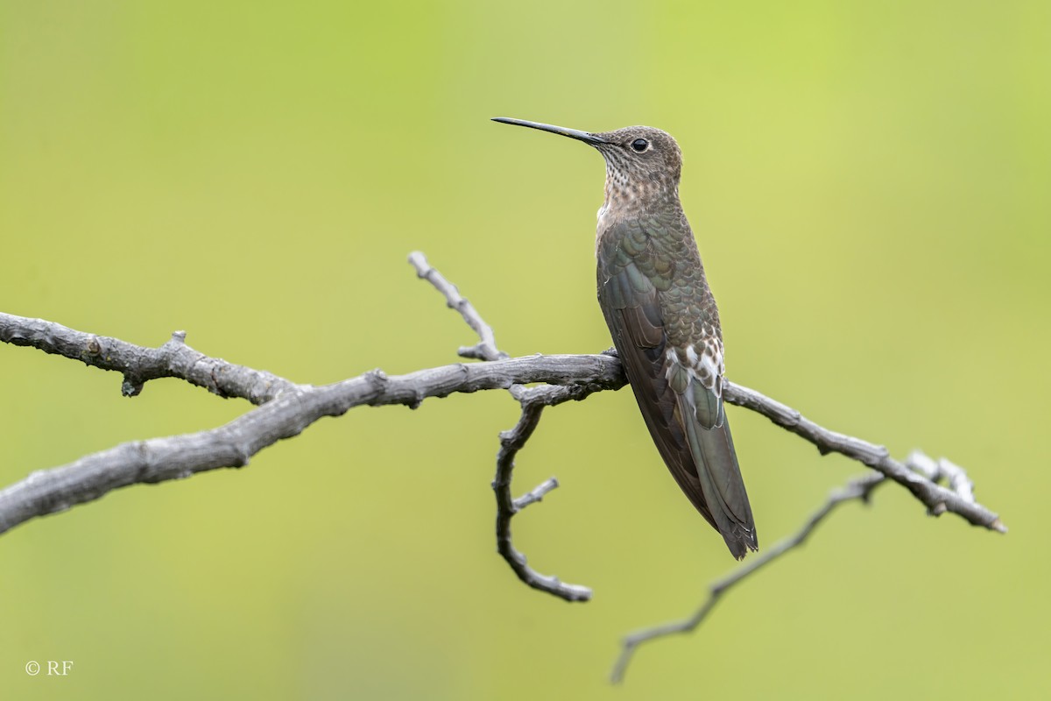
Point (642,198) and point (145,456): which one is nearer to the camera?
point (145,456)

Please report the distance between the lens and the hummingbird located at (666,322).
0.508 m

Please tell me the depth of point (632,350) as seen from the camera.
0.496 m

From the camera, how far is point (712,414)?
0.493 m

